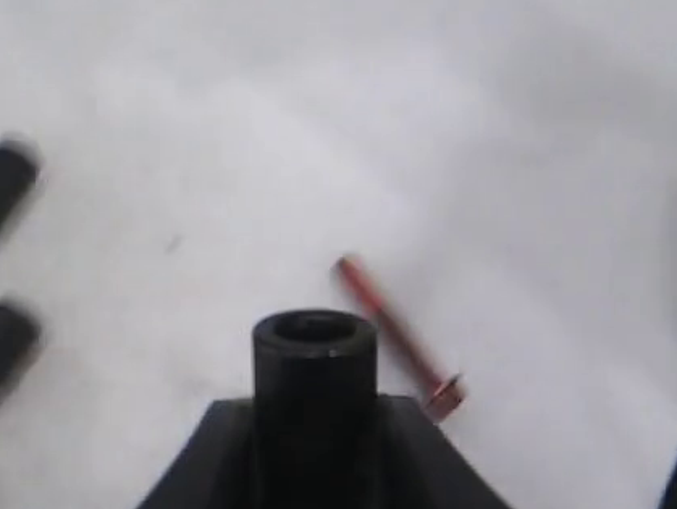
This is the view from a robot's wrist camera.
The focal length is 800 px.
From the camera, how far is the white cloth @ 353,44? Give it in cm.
Approximately 27.8 cm
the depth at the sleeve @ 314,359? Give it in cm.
Approximately 10.1 cm
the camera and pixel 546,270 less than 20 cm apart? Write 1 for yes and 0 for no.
0
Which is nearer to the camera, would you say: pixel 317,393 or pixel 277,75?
Pixel 317,393
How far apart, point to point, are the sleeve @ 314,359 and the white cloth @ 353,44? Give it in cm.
Approximately 19.8 cm
